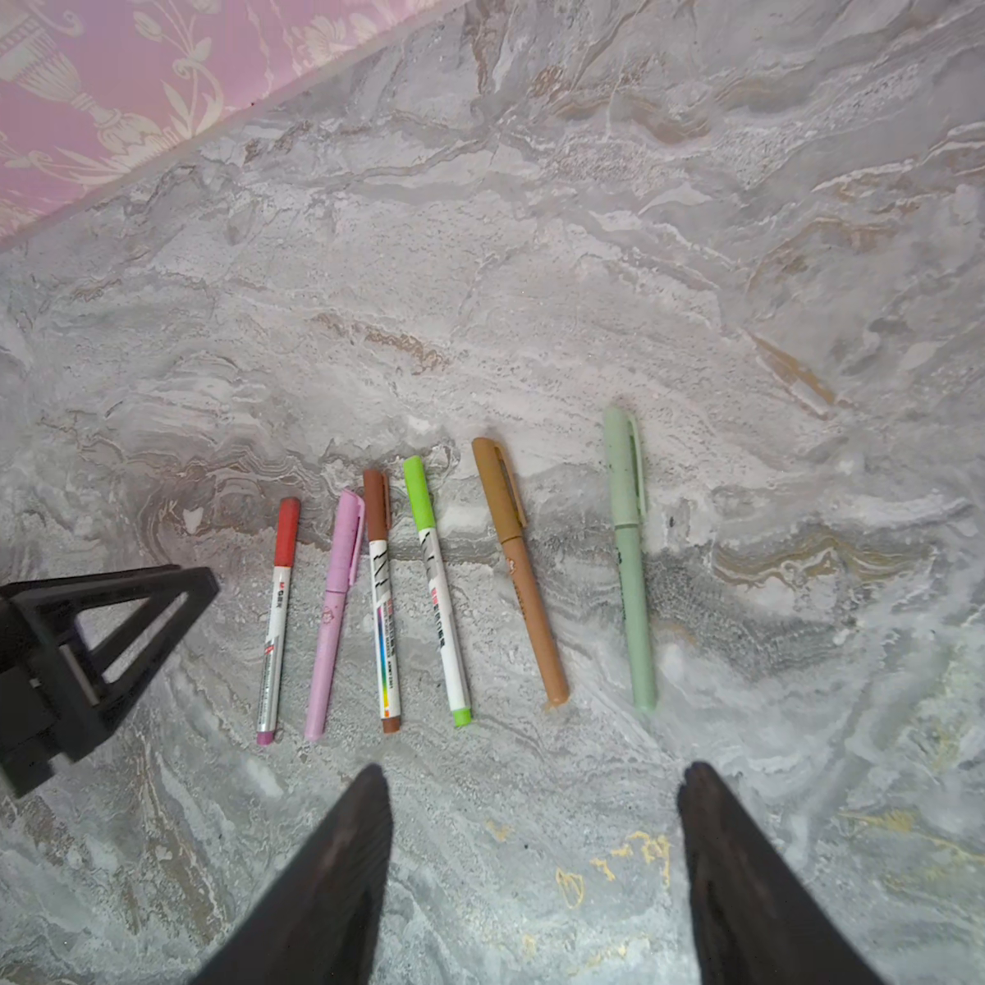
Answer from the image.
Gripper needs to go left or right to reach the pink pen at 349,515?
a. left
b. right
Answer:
a. left
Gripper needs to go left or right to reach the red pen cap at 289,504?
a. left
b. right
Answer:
a. left
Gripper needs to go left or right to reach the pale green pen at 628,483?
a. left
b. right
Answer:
b. right
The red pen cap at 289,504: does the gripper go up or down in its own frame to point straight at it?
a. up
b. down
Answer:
b. down
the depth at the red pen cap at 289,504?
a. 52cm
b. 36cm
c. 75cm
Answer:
b. 36cm
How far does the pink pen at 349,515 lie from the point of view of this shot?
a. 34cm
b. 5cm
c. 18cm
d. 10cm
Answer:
a. 34cm
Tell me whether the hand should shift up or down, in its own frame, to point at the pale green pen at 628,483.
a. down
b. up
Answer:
a. down
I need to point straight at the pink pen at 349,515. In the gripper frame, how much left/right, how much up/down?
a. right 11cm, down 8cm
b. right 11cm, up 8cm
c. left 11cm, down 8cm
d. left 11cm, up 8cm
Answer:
c. left 11cm, down 8cm
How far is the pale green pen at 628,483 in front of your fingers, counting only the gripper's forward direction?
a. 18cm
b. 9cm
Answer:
a. 18cm
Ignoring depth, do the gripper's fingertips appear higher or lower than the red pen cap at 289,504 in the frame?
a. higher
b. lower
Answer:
b. lower
